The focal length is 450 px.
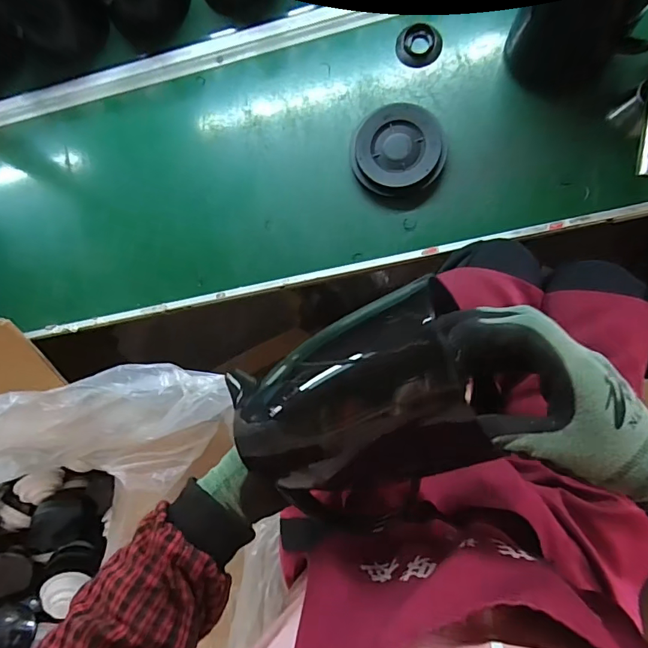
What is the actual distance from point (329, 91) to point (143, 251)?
342mm

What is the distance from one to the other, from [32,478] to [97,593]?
0.485 m

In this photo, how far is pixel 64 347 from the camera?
1.052 m

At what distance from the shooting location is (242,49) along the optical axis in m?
0.610

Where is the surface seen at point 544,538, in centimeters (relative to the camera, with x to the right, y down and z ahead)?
(22.1, 21.5, 45.2)

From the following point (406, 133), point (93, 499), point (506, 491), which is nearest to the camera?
point (506, 491)

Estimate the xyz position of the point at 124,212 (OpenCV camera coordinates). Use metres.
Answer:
(-0.295, -0.164, 0.663)

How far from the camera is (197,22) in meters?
0.624

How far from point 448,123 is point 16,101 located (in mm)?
602

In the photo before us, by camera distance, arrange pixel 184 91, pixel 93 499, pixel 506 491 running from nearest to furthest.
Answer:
pixel 506 491, pixel 184 91, pixel 93 499

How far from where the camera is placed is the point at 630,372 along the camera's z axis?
50.9 centimetres

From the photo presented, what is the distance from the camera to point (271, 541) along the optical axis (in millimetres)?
590

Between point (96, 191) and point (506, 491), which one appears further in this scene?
point (96, 191)

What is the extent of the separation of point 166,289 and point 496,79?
519 millimetres

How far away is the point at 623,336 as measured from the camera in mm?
510

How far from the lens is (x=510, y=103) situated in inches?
22.25

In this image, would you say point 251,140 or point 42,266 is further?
point 42,266

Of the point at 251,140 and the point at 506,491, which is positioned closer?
the point at 506,491

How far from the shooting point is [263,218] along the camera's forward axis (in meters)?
0.629

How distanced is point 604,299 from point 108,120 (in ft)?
2.325

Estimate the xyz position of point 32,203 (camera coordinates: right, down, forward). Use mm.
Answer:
(-447, -184, 689)

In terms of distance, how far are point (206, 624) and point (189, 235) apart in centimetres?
46.9

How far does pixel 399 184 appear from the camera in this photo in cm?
57.1
